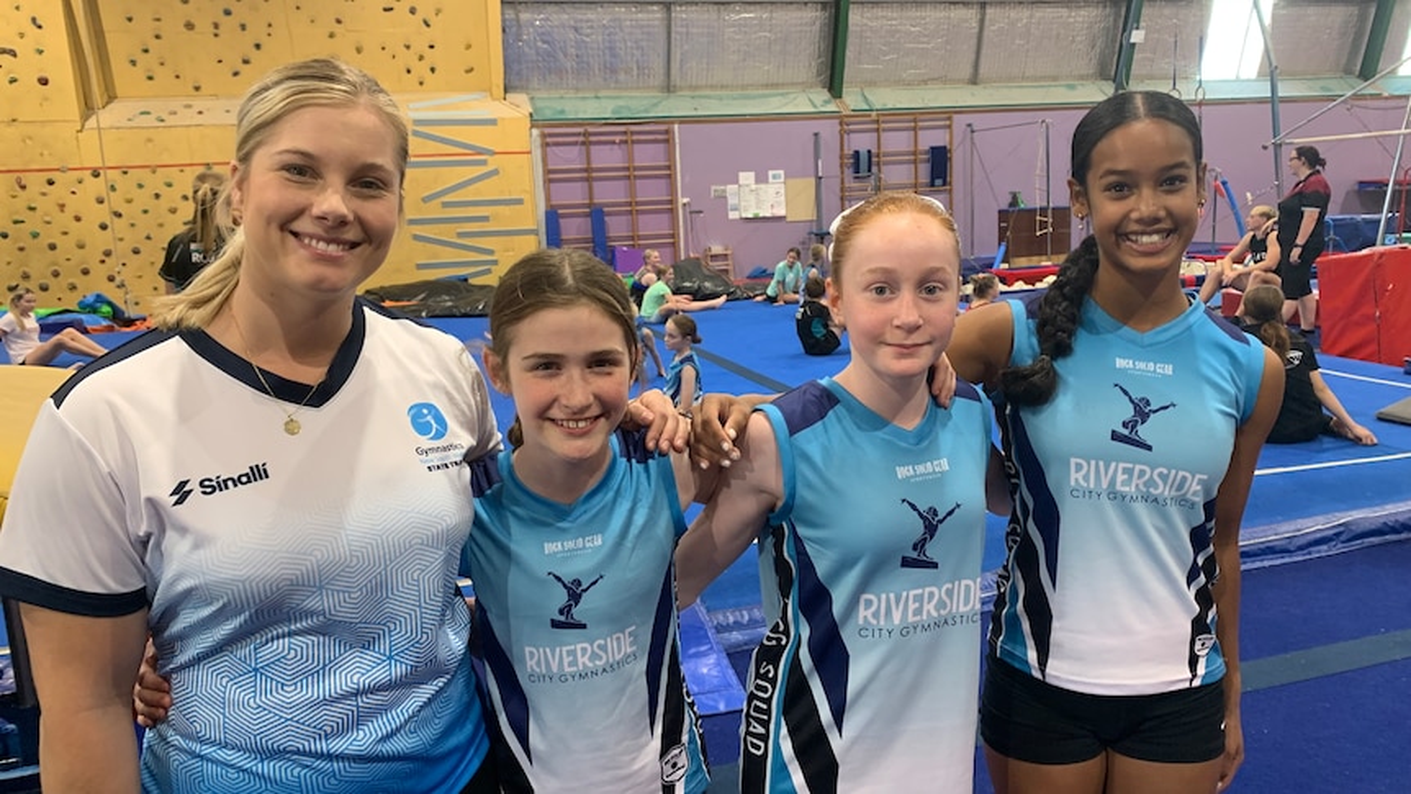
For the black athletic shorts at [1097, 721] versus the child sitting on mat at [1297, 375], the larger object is the child sitting on mat.
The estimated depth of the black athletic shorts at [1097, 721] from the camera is 5 feet.
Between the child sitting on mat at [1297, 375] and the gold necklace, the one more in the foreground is the gold necklace.
